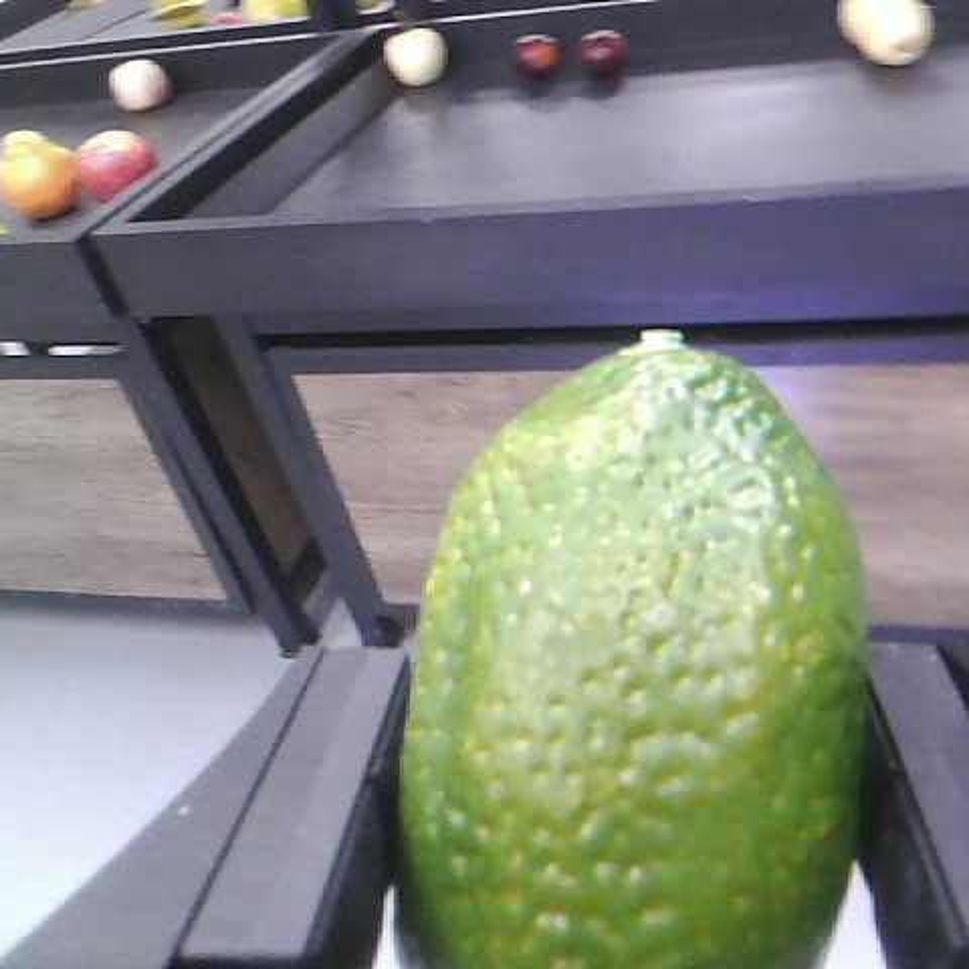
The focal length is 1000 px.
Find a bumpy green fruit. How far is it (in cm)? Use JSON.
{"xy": [640, 665], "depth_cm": 9.9}
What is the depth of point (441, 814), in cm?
10.2
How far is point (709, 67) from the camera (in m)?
1.385
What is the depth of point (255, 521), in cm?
140.5
